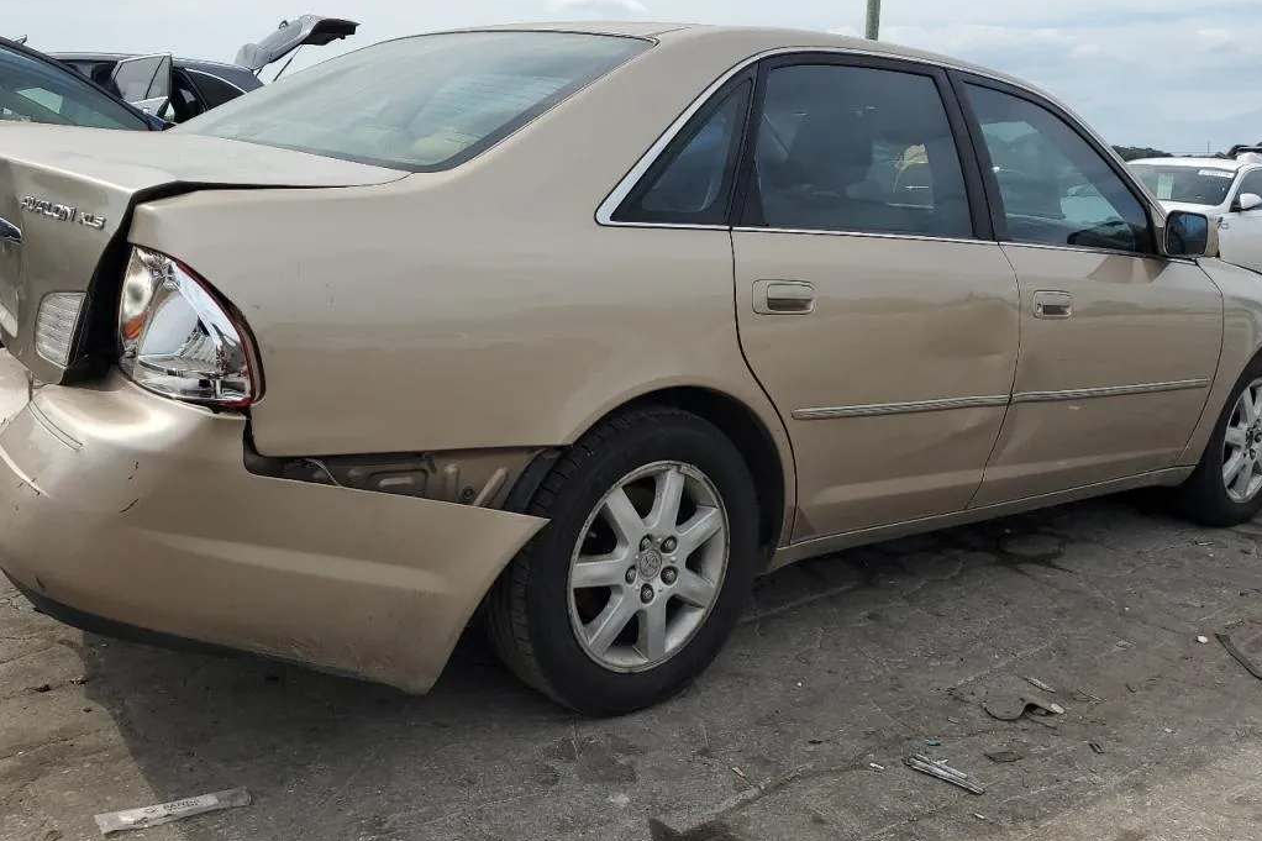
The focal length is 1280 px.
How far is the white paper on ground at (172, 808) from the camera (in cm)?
242.2
